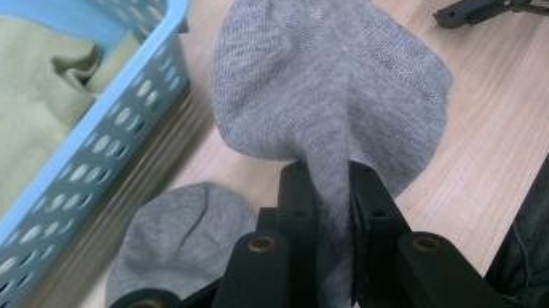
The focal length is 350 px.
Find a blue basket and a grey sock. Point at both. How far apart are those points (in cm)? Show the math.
Blue basket: pixel (96, 7), depth: about 19.5 cm
Grey sock: pixel (187, 227), depth: about 19.5 cm
Offset in the image plane: about 13.5 cm
Depth offset = 19.5 - 19.5 = 0.0 cm
Straight-line distance = sqrt(offset in the image plane^2 + depth offset^2) = sqrt(13.5^2 + 0.0^2) = 13.5 cm
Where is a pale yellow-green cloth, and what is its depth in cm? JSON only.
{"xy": [24, 67], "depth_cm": 18.4}
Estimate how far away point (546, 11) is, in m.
0.196
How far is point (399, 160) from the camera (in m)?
0.130
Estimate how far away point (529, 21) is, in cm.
25.2
